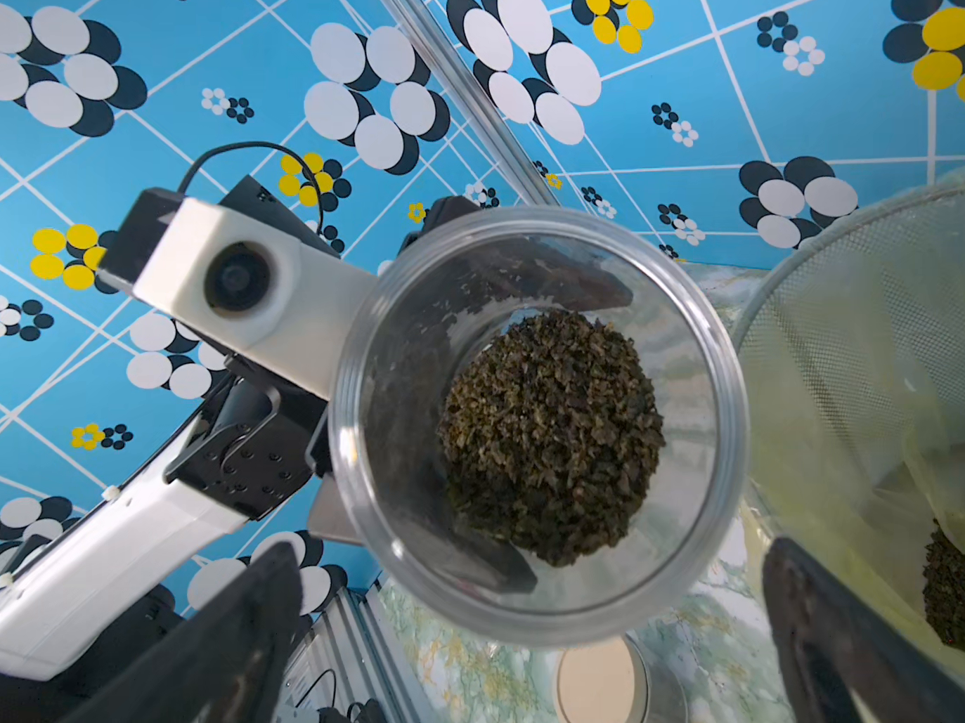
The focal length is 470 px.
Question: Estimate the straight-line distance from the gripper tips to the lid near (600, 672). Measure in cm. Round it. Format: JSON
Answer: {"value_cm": 38}

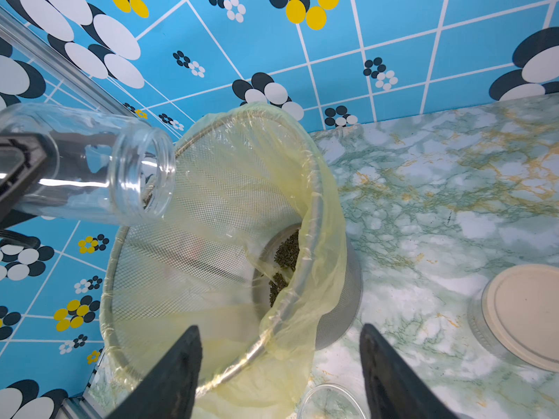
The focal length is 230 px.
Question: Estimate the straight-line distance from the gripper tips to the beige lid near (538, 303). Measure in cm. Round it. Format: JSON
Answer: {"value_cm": 26}

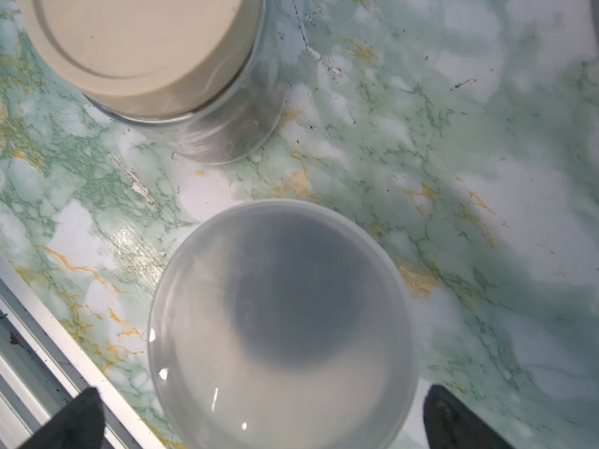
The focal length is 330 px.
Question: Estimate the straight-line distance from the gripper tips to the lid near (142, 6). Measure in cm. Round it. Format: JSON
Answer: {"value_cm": 12}

